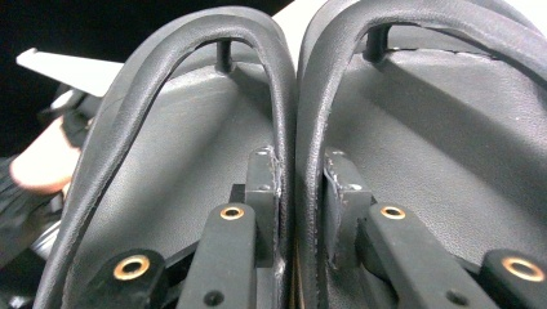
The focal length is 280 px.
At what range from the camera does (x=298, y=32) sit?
508mm

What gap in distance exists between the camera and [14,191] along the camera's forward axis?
33.1cm

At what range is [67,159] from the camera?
1.032 feet

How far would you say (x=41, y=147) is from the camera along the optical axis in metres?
0.315
